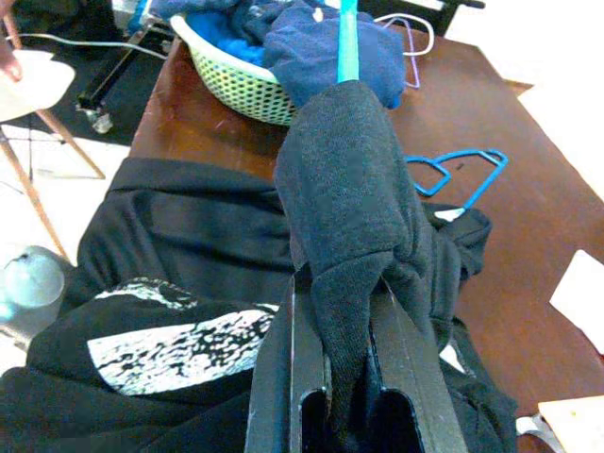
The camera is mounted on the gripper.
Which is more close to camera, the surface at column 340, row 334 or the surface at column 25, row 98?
The surface at column 340, row 334.
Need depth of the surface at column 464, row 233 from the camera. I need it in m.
0.363 m.
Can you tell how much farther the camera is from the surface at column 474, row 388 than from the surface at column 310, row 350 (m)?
0.198 m.
